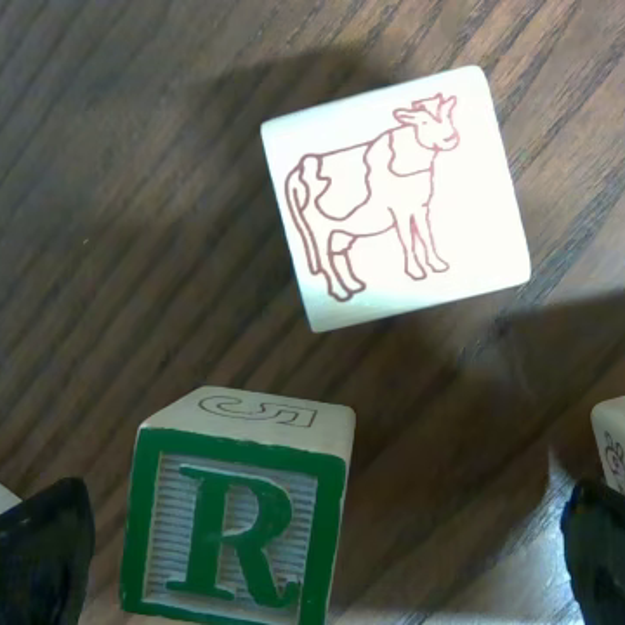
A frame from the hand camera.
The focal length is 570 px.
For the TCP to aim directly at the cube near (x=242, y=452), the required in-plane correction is 0.010 metres to the left and 0.022 metres up.
